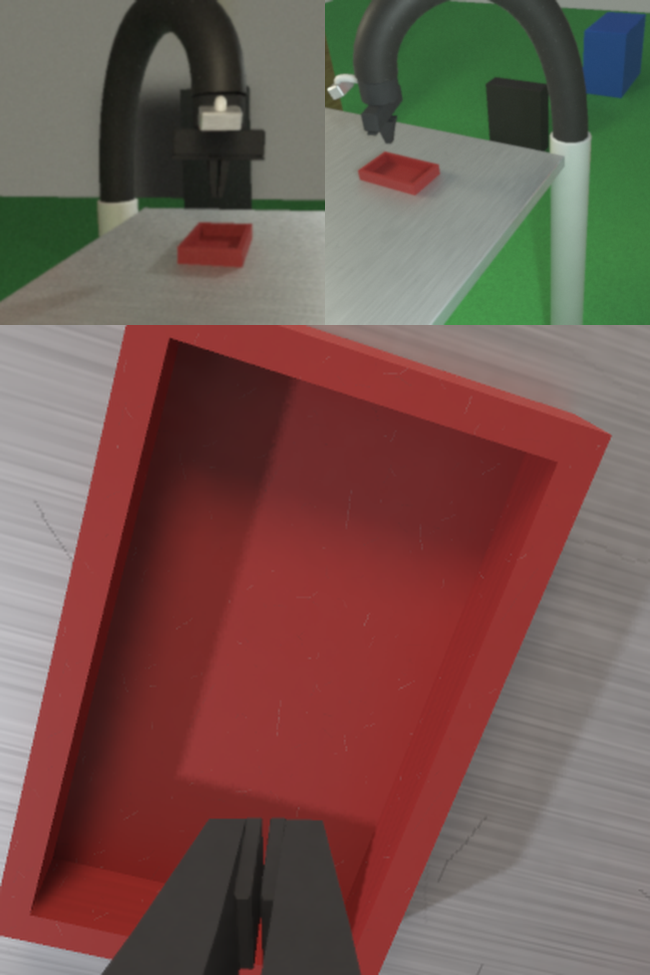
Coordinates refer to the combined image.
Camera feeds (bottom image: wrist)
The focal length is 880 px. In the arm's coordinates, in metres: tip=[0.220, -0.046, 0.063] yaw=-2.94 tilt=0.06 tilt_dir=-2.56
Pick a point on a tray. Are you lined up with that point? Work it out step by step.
Tray: at (280, 613)
Spot straight below the gripper: (276, 631)
Gap right in the image ~ 0.001 m
Gap up in the image ~ 0.004 m
Image right, in the arm's axes = (cos(yaw), sin(yaw)) = (cos(-2.94), sin(-2.94)) = (-0.980, -0.200)
Image up, in the arm's axes = (-sin(yaw), cos(yaw)) = (0.200, -0.980)
Move = gap right * image right + gap up * image up = 0.001 * (-0.980, -0.200) + 0.004 * (0.200, -0.980) = (0.000, -0.004) m
Goal = tip + move = (0.220, -0.046) + (0.000, -0.004) = (0.220, -0.050) m
Length of the move = sqrt(0.000**2 + (-0.004)**2) = 0.004 m
Lined up (within 0.02 m)? 0.004 < 0.02, so yes
